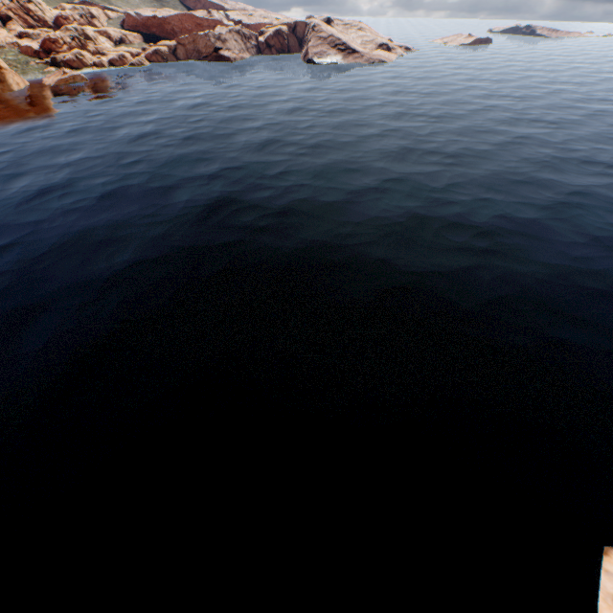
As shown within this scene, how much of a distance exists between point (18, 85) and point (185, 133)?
59779 millimetres

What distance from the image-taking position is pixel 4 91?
70188 millimetres

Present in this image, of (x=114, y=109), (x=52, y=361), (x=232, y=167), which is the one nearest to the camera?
(x=52, y=361)

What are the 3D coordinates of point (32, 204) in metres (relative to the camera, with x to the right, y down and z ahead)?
(-28.85, -10.72, 32.22)

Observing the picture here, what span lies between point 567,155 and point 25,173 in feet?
234

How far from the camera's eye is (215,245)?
88.1 ft

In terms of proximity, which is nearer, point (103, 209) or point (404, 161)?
point (103, 209)

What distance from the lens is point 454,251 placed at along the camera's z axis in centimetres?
2638

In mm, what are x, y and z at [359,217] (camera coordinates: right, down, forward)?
(5271, -8785, 30391)

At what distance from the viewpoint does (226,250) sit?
2636 cm

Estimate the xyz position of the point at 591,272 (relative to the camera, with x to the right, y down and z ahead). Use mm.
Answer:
(22632, -2701, 24344)

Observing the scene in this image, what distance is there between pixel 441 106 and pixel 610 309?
57720mm

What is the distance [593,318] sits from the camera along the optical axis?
20.8m

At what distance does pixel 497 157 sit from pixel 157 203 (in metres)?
44.2

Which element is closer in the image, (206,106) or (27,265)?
(27,265)

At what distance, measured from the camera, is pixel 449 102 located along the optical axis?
64938 mm

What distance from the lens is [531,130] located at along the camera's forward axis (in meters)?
50.8

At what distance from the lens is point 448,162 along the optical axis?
40.8 metres

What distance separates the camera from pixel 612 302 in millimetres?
21969

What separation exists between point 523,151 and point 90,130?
67.0m

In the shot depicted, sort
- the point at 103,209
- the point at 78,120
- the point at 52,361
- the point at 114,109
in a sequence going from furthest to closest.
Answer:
the point at 114,109 > the point at 78,120 > the point at 103,209 > the point at 52,361

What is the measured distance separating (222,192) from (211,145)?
16425 millimetres

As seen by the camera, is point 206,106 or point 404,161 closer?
point 404,161
